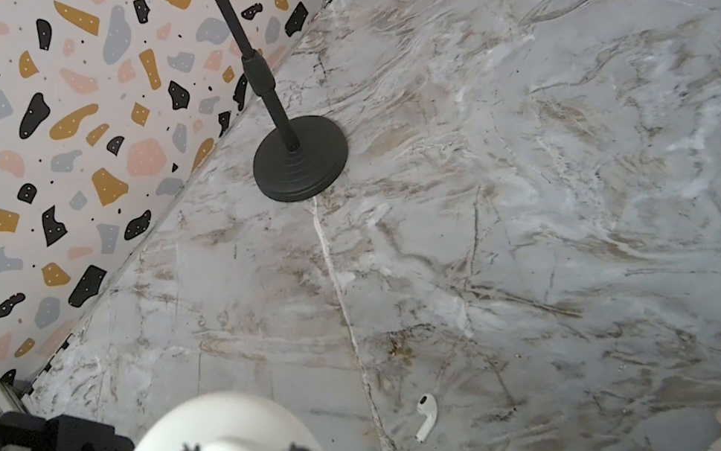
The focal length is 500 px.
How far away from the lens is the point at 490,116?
0.558m

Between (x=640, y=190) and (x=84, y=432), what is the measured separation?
456 mm

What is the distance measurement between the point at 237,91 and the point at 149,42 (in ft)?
0.562

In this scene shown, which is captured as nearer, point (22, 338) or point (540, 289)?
point (540, 289)

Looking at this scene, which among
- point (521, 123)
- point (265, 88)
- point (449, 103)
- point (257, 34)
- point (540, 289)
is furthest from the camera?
point (257, 34)

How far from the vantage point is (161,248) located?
574mm

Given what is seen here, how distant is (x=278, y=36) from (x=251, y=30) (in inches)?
2.44

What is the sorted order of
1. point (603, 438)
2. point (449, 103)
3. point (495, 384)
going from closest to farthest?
1. point (603, 438)
2. point (495, 384)
3. point (449, 103)

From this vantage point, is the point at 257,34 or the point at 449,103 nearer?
the point at 449,103

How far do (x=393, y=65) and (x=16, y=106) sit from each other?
1.471 ft

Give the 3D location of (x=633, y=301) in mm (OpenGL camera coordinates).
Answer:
(193, -50, -431)

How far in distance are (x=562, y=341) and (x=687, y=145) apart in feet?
0.656

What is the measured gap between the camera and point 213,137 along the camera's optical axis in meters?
0.720

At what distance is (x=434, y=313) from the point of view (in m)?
0.457

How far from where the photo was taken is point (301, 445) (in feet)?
0.324

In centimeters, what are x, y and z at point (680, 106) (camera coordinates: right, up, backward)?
(27.1, 10.1, -51.2)

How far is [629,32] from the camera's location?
57.6 centimetres

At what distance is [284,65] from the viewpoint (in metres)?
0.705

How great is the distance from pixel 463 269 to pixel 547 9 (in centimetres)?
33.1

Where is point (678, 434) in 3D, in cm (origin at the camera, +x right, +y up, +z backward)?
(19.3, -12.2, -38.1)

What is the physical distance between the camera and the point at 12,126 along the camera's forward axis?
0.474 metres

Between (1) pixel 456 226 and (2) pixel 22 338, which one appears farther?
(2) pixel 22 338

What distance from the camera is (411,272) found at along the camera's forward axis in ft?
1.585
